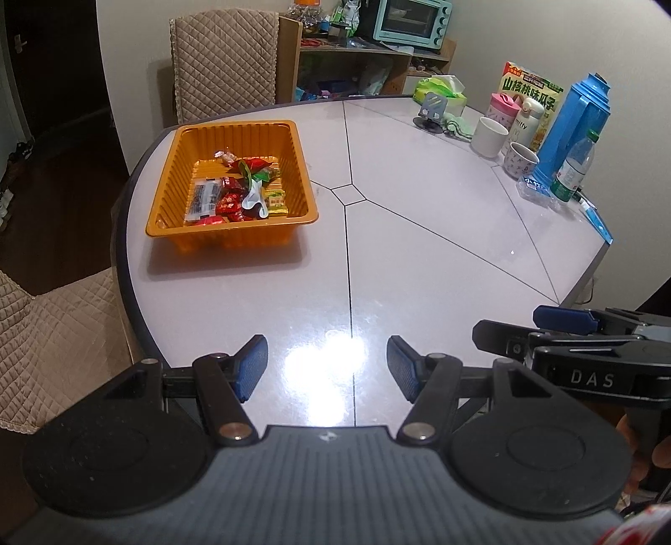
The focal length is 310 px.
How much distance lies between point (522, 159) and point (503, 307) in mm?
421

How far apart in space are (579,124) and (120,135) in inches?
69.98

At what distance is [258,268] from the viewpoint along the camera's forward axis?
0.404 metres

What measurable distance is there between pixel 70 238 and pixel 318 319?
1.599m

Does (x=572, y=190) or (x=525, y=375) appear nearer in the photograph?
(x=525, y=375)

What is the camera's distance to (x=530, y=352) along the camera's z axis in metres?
0.131

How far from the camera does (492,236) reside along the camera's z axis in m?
0.514

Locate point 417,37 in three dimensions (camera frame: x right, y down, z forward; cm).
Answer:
(44.7, -113.9, 121.3)

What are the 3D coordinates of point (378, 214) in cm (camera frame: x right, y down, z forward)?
(8.3, -8.3, 50.1)

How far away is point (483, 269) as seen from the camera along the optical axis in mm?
459

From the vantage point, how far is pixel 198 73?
38.59 inches

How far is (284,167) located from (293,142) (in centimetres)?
4.7

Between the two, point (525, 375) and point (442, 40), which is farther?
point (442, 40)

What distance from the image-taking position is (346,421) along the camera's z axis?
302 mm

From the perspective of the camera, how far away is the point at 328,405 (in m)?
0.309

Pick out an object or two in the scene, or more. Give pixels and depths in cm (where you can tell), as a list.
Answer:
- snack box (531, 90): 67.1 cm
- tissue pack (440, 90)
- orange tray (168, 201): 38.8 cm
- water bottle (573, 168)
- blue thermos (575, 126): 51.0 cm

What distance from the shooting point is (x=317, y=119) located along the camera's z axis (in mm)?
684

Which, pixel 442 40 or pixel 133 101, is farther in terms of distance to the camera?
pixel 442 40
